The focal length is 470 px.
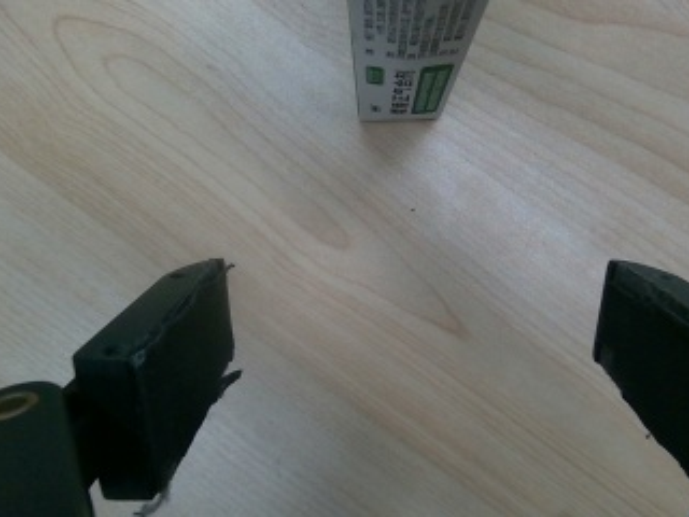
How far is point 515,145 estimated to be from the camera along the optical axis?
157 millimetres

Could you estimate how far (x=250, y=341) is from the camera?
0.521 ft

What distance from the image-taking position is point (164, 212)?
0.161 m

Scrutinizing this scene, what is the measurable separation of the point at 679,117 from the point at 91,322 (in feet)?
0.700

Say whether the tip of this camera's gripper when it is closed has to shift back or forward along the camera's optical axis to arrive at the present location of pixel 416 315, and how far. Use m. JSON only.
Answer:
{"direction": "forward", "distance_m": 0.045}

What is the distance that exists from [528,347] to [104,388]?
13.2 cm

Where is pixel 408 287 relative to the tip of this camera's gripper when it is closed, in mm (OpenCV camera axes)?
(5, 3, 46)

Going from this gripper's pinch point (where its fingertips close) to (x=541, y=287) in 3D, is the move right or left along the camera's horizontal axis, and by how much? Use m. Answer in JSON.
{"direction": "right", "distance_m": 0.051}

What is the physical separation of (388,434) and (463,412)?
2.6 centimetres

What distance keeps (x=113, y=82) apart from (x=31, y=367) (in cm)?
9.9

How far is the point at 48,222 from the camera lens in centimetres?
16.3

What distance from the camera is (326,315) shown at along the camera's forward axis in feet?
0.519

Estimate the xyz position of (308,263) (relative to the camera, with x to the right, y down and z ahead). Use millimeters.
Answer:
(-12, 2, 159)

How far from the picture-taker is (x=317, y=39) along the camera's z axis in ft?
0.527

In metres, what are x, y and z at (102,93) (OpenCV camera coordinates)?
(-0.082, -0.056, 0.163)

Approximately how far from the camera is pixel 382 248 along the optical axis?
15.8 cm

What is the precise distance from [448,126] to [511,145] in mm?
23

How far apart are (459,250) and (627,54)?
91 millimetres

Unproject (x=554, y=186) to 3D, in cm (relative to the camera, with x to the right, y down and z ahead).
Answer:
(7.2, -2.5, 15.6)

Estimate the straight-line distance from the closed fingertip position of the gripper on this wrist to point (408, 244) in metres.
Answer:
0.048

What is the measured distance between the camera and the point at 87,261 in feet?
0.531

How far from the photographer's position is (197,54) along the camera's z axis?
162mm
